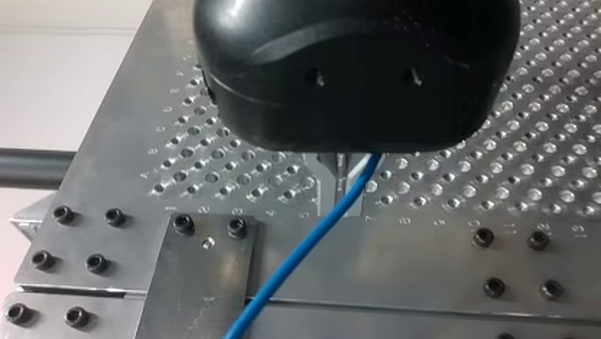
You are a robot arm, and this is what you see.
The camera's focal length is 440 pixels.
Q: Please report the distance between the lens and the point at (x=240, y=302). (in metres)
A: 0.225 m from the camera.
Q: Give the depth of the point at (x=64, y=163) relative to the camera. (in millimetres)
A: Its depth is about 328 mm.
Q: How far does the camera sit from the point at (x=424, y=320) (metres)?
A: I'd say 0.221 m.
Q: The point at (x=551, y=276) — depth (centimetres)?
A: I'd estimate 23.7 cm.
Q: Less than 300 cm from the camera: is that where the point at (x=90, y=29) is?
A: yep
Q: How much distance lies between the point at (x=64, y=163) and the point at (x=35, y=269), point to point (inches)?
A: Estimated: 4.3 in.
